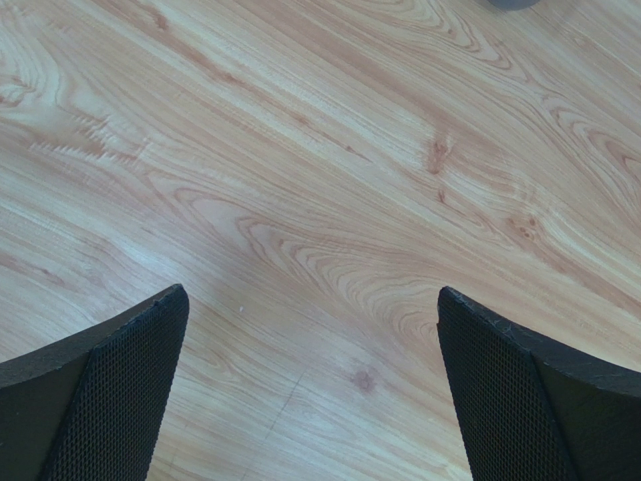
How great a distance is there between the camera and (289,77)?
0.979 ft

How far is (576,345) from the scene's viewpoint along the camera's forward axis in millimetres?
330

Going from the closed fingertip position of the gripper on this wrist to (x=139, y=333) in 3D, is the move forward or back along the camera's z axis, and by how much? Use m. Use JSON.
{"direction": "back", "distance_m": 0.040}

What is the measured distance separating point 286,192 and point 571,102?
250 mm

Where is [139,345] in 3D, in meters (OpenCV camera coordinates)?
(-0.046, 0.027, 0.109)

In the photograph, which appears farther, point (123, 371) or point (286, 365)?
point (286, 365)

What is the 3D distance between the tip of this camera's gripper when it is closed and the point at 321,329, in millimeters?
141

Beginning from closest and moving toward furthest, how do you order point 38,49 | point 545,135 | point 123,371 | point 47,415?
point 47,415, point 123,371, point 38,49, point 545,135

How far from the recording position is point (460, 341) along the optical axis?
0.416 ft

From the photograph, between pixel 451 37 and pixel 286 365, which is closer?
pixel 286 365

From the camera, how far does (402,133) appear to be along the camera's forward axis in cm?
31.4

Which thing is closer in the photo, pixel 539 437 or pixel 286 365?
pixel 539 437

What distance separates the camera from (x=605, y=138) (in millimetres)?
359

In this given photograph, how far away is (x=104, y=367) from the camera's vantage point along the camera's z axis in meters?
0.090

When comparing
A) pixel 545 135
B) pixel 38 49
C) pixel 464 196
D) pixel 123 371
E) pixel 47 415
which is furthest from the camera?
pixel 545 135

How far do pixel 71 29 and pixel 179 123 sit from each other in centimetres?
8.7

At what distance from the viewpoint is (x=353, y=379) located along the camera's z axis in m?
0.286

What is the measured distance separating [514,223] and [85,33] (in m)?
0.323

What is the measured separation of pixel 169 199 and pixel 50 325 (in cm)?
10.0

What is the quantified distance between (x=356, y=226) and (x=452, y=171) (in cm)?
8.6

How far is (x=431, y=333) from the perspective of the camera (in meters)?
0.303

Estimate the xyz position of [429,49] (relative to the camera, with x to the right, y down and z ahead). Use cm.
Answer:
(8.2, -14.4, 32.8)

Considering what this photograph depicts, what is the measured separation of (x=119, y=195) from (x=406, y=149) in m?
0.196

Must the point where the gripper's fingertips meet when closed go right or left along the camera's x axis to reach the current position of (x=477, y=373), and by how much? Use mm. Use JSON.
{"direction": "right", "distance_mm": 44}

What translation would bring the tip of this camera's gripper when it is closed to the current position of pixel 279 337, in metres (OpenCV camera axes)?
(-0.023, 0.042, 0.128)

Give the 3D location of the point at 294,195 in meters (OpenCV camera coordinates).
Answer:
(-0.017, -0.030, 0.290)

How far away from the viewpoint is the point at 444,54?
1.084 ft
